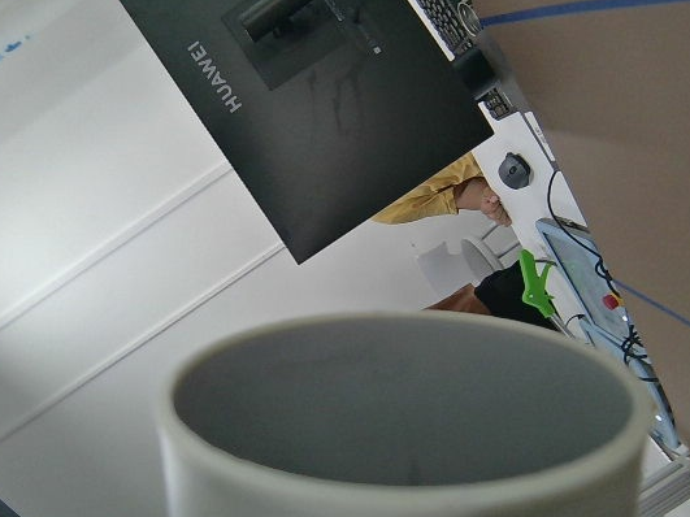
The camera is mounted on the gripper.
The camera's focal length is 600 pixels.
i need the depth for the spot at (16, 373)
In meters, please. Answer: 2.689 meters
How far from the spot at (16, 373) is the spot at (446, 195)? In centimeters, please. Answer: 211.9 centimeters
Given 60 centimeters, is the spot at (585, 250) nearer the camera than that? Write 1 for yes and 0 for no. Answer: 0
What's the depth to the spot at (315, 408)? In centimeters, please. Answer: 12.6 centimeters
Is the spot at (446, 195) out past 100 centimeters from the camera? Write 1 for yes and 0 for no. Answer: 1
